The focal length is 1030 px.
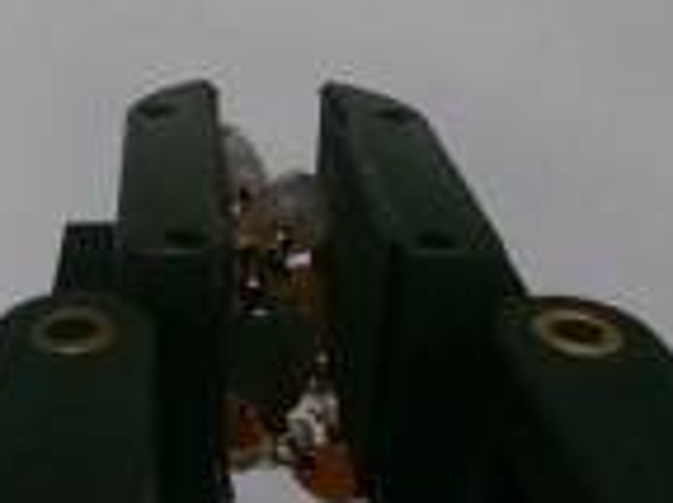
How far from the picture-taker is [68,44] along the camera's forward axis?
0.771 feet

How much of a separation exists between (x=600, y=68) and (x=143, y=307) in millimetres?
189

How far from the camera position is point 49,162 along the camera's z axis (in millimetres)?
226

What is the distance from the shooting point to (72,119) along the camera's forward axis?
0.754ft

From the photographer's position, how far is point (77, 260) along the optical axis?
0.292 feet

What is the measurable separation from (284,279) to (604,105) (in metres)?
0.165

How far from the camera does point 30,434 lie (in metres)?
0.062

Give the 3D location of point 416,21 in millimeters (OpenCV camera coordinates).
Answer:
(19, -55, 245)

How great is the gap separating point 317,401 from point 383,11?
165 millimetres

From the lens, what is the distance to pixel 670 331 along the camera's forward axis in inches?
9.04

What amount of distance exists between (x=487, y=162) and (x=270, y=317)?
0.149 meters

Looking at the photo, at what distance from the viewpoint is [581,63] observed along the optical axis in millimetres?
246

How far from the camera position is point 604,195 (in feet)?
0.779

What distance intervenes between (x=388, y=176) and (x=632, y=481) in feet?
0.118

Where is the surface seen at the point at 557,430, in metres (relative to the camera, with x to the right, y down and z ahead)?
(0.013, 0.011, 0.067)

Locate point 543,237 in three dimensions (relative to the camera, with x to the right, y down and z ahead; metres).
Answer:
(0.044, -0.004, 0.233)

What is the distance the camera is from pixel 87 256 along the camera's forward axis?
90mm

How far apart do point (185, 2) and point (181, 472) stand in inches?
7.01
